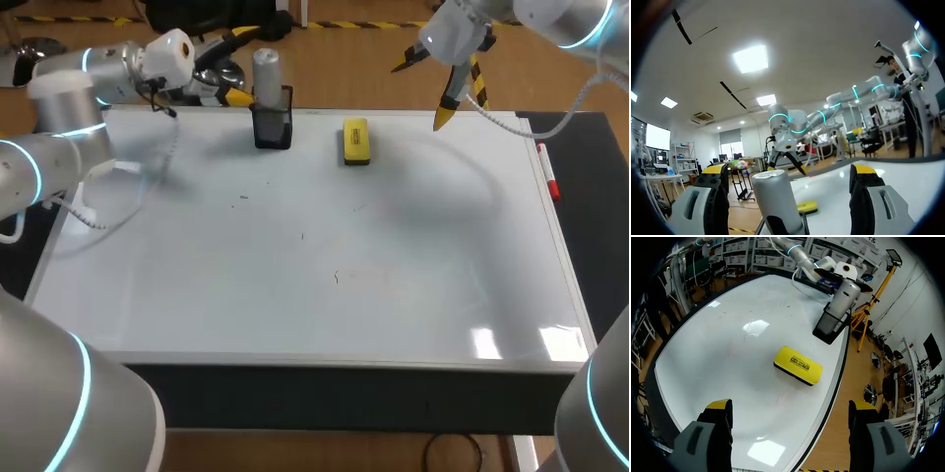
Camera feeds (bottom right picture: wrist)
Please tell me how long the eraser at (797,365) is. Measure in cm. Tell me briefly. Roughly 10.9 cm at its longest.
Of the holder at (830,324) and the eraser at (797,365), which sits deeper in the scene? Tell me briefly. The farther one is the holder.
